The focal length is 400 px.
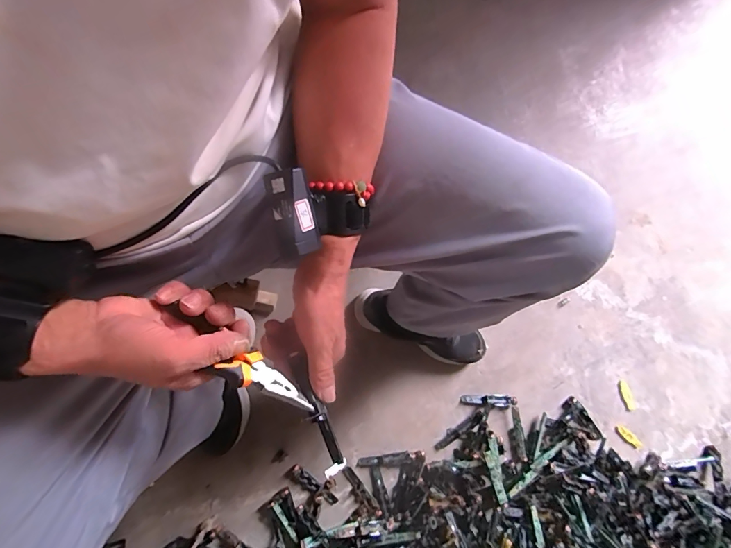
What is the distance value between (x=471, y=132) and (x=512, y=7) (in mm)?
754

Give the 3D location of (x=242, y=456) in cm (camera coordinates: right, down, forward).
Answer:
(-22.6, 33.5, 72.8)

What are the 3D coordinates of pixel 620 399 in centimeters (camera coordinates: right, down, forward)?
(50.8, 25.1, 79.0)

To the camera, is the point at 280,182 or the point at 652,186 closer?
the point at 280,182

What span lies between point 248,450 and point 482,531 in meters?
0.45

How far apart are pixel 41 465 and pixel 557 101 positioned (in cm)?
103.2

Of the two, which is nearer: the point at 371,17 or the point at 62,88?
the point at 62,88

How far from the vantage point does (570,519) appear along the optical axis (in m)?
0.71

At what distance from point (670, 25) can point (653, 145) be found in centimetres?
30.9

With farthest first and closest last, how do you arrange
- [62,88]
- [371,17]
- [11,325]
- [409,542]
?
[409,542], [371,17], [11,325], [62,88]

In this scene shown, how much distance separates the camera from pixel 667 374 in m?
0.81

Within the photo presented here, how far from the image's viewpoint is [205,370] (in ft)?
1.04

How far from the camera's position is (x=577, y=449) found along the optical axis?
2.477ft

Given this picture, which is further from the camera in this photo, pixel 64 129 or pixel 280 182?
pixel 280 182

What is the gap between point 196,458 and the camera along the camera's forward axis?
0.72m

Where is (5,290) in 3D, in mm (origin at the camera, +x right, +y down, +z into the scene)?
(-241, 11, 264)

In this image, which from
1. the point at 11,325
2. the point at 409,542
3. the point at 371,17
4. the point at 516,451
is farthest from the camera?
the point at 516,451

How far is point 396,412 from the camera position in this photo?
2.512 ft

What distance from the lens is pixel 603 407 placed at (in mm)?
783

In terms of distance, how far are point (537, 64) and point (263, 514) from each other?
107.9 centimetres

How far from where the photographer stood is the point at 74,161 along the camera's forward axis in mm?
232

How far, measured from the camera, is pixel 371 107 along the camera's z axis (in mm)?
322

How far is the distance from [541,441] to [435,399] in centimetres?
21.7
